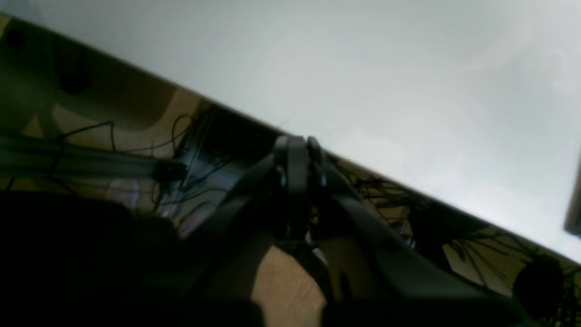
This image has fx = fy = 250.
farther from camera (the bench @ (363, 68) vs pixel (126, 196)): pixel (126, 196)
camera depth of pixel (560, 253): 17cm
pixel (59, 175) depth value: 42cm
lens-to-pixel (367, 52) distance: 19cm
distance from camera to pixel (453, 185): 18cm
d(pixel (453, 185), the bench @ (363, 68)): 11cm
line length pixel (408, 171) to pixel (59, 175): 55cm
